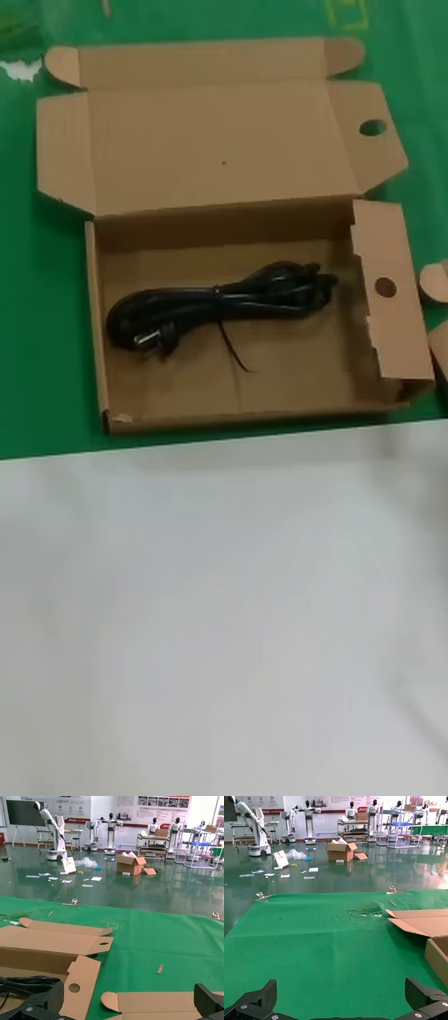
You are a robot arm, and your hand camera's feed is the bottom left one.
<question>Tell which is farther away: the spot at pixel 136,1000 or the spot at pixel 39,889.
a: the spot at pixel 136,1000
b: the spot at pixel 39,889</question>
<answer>b</answer>
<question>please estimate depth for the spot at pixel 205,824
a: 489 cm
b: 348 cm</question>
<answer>a</answer>
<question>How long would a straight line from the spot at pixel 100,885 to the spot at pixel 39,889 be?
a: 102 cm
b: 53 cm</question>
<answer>a</answer>
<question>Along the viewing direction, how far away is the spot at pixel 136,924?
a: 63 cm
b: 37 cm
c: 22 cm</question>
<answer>a</answer>
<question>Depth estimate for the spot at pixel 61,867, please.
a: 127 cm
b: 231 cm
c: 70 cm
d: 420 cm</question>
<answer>d</answer>
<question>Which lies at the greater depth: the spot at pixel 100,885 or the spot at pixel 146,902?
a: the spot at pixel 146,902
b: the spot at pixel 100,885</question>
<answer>b</answer>
